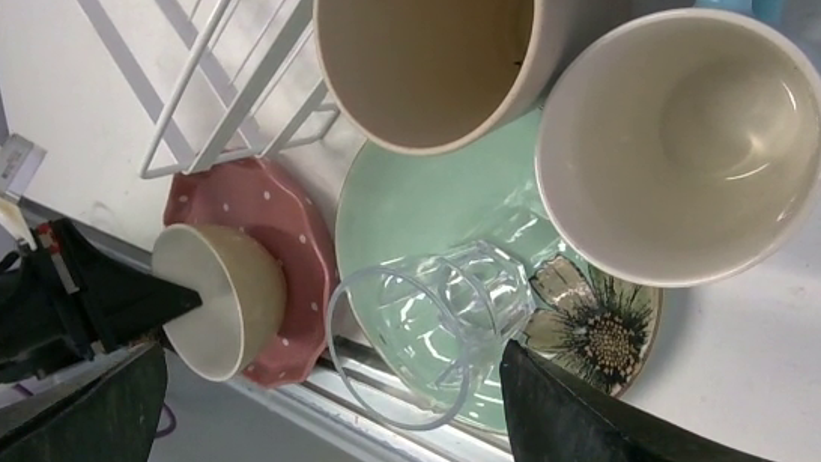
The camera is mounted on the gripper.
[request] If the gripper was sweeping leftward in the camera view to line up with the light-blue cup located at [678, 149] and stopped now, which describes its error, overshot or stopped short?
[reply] overshot
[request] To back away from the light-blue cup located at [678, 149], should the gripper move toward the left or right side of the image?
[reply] left
